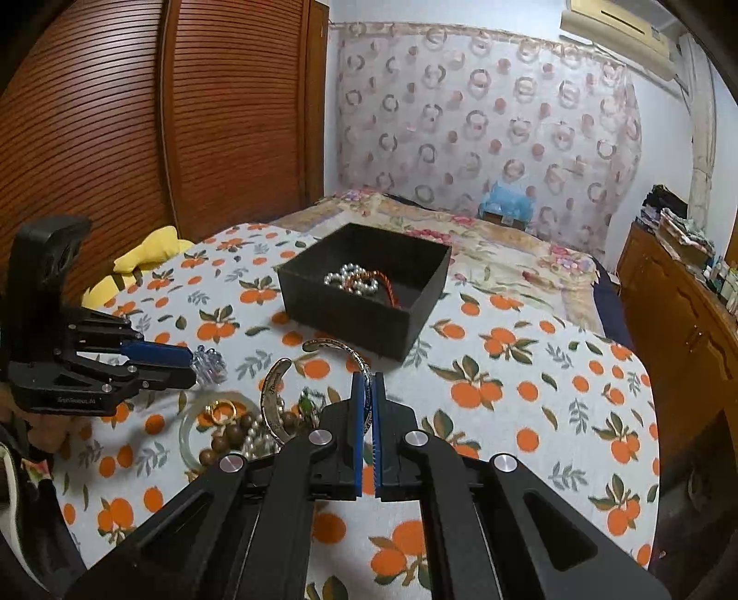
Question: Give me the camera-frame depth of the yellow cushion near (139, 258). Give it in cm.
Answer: 52.5

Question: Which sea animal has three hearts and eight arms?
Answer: An octopus

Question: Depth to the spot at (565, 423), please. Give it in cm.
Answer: 18.2

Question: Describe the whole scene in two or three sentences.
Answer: A table with a fruit-patterned cloth stands in a bedroom, with a dark open box and a pile of jewellery on it. One gripper in front holds a shiny curved bangle, and another at the left is near a clear, spiky-looking item. Behind the table are a bed with a floral cover, a patterned curtain, and wooden furniture on both sides.

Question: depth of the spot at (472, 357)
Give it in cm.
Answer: 24.3

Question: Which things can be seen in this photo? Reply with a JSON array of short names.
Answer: ["table", "patterned tablecloth", "dark open box", "beaded jewellery", "bangles", "two grippers", "bed", "curtain", "air conditioner", "slatted wooden doors", "wooden cabinet", "yellow fabric item"]

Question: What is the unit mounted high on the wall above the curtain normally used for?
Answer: It is an air conditioner, used to cool the room.

